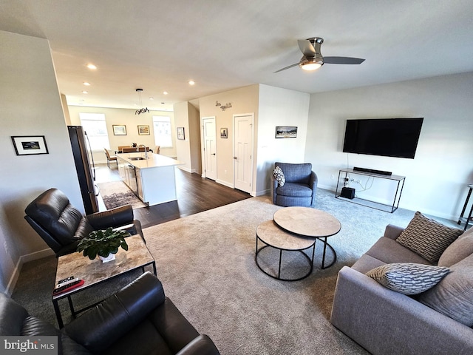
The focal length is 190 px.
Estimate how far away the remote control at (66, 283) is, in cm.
143.0
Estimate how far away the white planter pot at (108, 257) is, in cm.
168.0
